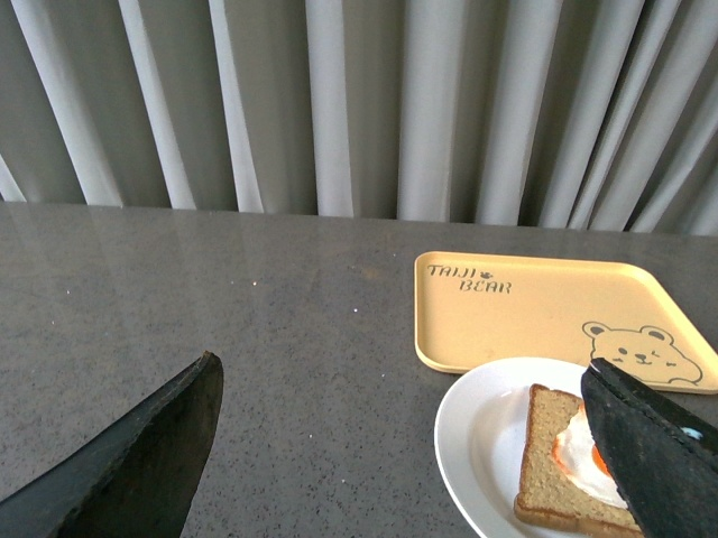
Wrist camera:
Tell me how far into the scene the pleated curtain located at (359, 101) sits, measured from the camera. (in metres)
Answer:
Maybe 0.629 m.
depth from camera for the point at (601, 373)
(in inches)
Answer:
3.7 in.
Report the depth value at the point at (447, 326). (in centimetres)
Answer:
About 49.5 cm from the camera.
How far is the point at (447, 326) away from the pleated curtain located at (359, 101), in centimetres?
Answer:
Around 34.4 cm, point to point.
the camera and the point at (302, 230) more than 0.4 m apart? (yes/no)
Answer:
Yes
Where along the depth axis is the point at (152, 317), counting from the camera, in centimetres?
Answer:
It's 50.8 cm away.
